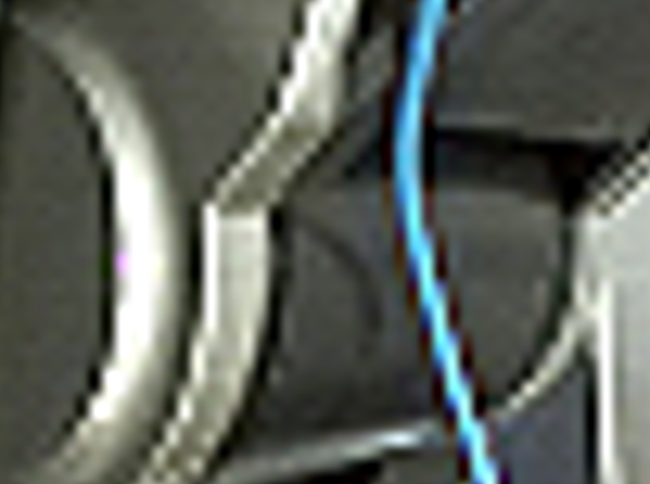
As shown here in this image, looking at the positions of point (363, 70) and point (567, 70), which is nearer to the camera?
point (363, 70)

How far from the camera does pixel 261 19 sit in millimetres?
202

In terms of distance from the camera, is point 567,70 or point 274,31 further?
point 567,70

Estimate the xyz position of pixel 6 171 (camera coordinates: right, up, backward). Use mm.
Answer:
(-64, 14, -226)

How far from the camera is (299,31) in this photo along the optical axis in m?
0.199

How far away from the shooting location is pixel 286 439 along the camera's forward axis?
0.794 ft

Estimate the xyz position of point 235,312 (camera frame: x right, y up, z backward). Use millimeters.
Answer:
(-17, -13, -211)

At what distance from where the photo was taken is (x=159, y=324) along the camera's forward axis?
20.7 cm

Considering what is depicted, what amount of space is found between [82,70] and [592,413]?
4.955ft

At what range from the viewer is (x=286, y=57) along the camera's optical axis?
0.653ft

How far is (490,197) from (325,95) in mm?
89

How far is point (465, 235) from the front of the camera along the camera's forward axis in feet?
0.891

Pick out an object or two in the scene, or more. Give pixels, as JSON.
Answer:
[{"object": "blue cable", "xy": [426, 210]}]

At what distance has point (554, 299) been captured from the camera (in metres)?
0.316

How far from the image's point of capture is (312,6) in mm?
198

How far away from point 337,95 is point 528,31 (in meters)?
0.044

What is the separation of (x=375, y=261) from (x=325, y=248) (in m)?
0.017
